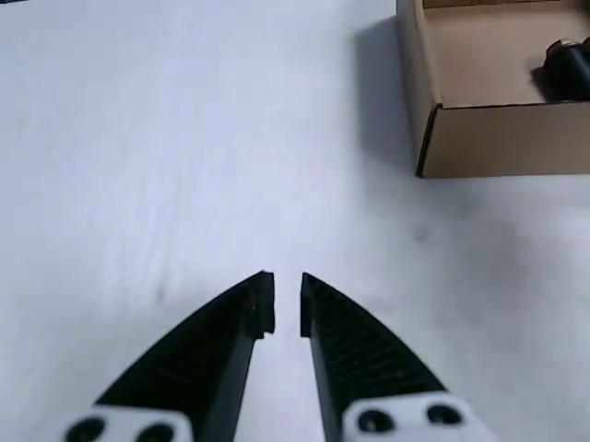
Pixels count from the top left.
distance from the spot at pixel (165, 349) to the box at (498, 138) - 6.5 inches
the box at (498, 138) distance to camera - 7.4 inches
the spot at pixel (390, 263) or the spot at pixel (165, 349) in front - the spot at pixel (165, 349)
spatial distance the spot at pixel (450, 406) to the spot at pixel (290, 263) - 5.0 inches
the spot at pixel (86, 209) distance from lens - 9.0 inches
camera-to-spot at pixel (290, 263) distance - 7.8 inches
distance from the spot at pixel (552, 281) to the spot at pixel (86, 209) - 9.2 inches
